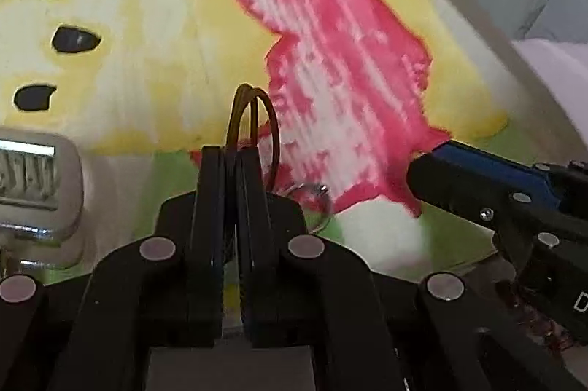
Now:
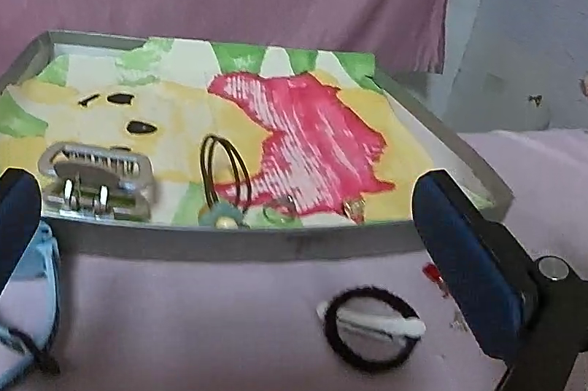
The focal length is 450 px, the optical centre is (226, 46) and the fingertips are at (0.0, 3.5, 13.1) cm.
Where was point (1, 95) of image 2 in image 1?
out of view
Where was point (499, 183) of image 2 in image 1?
[573, 136]
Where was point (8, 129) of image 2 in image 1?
out of view
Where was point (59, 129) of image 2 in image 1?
out of view
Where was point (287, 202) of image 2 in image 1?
[314, 185]
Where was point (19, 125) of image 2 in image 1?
out of view
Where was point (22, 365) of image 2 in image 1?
out of view
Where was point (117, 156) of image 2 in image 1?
[20, 145]
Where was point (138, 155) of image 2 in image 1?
[58, 132]
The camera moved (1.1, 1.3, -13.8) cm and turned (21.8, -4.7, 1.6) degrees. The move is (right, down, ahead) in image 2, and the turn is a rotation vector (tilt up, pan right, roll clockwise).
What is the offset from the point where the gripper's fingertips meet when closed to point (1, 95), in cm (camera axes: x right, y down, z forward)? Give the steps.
Same point in image 1: out of view, so can't triangulate
Depth ≈ 28.7 cm
Right of the camera ≈ -15.9 cm
Down from the camera ≈ 3.5 cm
From the fingertips = (right, down, depth) − fingertips = (-15.9, 3.5, 28.7) − (0.0, 3.5, 13.1) = (-15.9, 0.0, 15.6) cm
Between the fingers? no
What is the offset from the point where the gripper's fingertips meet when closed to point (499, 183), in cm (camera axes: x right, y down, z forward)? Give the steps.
Same point in image 1: (573, 136)
Lens distortion: too large to triangulate
Depth ≈ 27.0 cm
Right of the camera ≈ 19.6 cm
Down from the camera ≈ 9.9 cm
From the fingertips = (right, down, depth) − fingertips = (19.6, 9.9, 27.0) − (0.0, 3.5, 13.1) = (19.6, 6.4, 13.9) cm
Between the fingers? no
